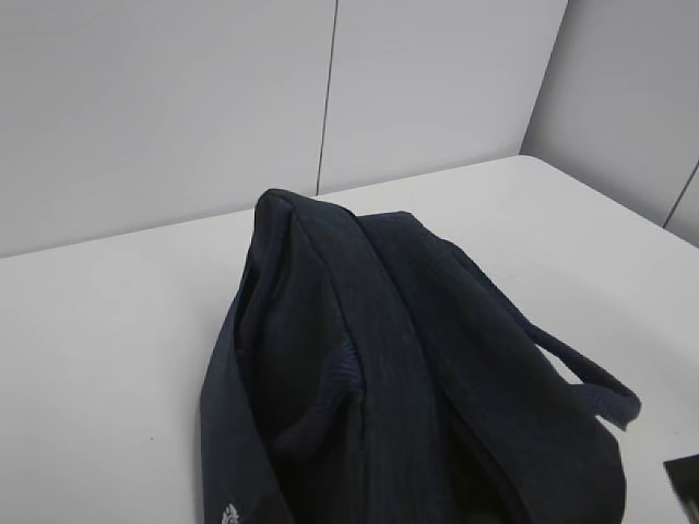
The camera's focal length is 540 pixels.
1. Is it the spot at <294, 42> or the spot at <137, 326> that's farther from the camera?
the spot at <294, 42>
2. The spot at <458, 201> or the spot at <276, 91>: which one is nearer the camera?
the spot at <276, 91>
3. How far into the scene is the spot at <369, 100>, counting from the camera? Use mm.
655 mm
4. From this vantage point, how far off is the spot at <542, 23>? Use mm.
739 mm
